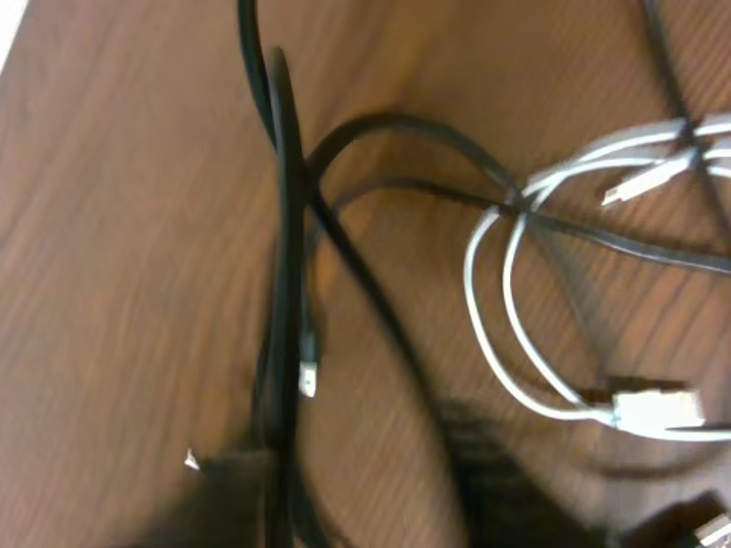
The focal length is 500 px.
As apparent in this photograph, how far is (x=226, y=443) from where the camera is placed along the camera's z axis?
269 millimetres

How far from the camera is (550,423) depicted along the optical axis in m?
0.204

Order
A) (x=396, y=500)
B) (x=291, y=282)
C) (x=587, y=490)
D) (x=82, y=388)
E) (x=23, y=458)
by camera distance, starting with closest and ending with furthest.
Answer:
(x=587, y=490) → (x=396, y=500) → (x=291, y=282) → (x=82, y=388) → (x=23, y=458)

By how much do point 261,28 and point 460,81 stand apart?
126mm

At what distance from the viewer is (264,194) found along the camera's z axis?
27.0 cm

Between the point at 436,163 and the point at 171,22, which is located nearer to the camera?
the point at 436,163

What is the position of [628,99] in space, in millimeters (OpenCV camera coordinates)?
(105, -70, 200)

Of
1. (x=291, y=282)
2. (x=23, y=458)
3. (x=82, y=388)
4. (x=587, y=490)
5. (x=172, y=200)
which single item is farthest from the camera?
(x=23, y=458)

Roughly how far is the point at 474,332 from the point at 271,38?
0.643ft

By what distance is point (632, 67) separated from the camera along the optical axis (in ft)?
0.656

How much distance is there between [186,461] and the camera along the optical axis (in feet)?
0.918

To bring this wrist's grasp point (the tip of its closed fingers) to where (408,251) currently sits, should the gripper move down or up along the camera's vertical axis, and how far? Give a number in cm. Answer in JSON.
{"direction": "up", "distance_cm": 4.5}

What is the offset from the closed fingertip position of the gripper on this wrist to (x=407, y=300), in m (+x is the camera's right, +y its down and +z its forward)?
(0.023, -0.022, 0.137)

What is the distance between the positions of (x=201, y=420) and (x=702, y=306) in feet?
0.809

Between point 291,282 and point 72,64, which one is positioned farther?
point 72,64

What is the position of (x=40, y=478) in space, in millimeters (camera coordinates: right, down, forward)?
(-225, 142, 332)

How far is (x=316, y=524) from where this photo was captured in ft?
0.796

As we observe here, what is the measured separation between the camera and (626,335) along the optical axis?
195mm

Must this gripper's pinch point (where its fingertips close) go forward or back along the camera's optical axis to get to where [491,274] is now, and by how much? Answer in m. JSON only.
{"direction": "forward", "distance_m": 0.123}

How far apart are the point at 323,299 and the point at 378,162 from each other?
2.88 inches

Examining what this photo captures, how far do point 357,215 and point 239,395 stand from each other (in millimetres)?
117

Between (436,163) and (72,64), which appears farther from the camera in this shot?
(72,64)

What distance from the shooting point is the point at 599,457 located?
7.72 inches

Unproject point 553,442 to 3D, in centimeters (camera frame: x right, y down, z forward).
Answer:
(7.6, 6.8, 20.3)

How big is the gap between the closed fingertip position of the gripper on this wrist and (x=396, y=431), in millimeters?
142

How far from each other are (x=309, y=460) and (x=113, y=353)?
0.504 feet

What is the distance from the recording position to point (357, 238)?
24.4 centimetres
